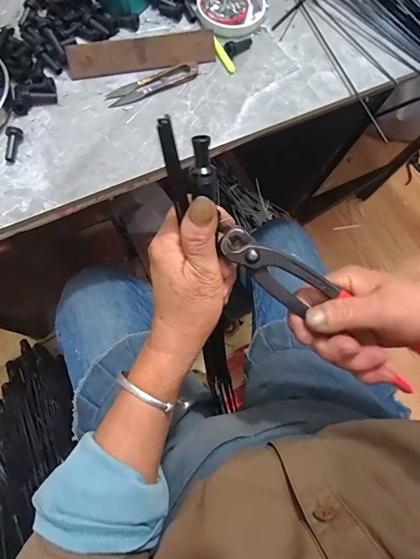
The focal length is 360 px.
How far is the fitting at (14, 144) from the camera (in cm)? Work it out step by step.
Endpoints: (13, 126), (13, 163)
Real span ≈ 4.1 cm
Apparent span = 163 − 126 = 37 px
Depth = focal length × real span / apparent span = 360 × 4.1 / 37 = 39.9 cm
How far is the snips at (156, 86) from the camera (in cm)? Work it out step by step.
Endpoints: (106, 100), (197, 65)
Real span ≈ 11.8 cm
Apparent span = √((197 − 106)² + (100 − 65)²) = 97 px
Depth = focal length × real span / apparent span = 360 × 11.8 / 97 = 43.8 cm
